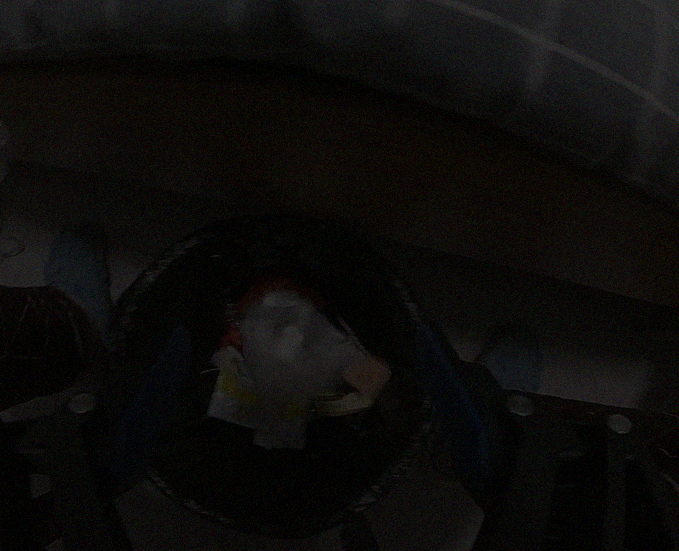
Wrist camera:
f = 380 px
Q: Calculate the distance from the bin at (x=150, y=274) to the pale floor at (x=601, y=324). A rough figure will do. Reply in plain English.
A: About 72 cm, straight-line.
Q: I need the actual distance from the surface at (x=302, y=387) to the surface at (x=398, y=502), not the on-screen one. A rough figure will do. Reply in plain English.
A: Roughly 34 cm.
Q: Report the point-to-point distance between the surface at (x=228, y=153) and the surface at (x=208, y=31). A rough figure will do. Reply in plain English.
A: Estimated: 13 cm.
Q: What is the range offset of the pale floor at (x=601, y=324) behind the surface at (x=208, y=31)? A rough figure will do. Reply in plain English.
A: Estimated 48 cm.
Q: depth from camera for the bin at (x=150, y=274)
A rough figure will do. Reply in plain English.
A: Maybe 29 cm.
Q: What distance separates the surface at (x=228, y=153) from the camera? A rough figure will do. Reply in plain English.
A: Its depth is about 22 cm.
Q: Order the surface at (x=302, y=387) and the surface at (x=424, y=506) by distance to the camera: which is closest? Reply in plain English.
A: The surface at (x=302, y=387) is closer to the camera.
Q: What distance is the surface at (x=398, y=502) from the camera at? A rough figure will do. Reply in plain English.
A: 54 cm from the camera.
